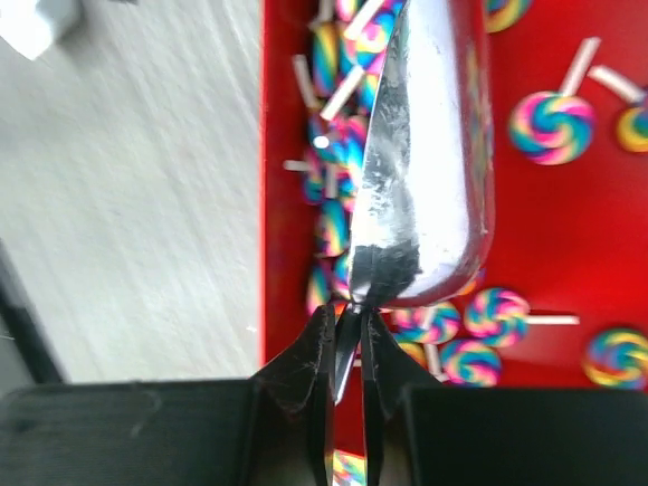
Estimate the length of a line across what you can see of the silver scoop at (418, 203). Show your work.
Physical size ≈ 4.0 cm
Endpoints: (358, 195), (493, 213)
Apparent size = sqrt((493 - 358)^2 + (213 - 195)^2) = 136 px
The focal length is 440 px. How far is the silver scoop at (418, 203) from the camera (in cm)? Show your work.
Depth = focal length * physical size / apparent size = 440 * 4.0 / 136 = 12.9 cm
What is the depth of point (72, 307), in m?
0.295
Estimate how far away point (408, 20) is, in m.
0.117
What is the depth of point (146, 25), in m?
0.219
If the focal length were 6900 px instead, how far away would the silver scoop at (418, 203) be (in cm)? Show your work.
Depth = focal length * physical size / apparent size = 6900 * 4.0 / 136 = 202.9 cm
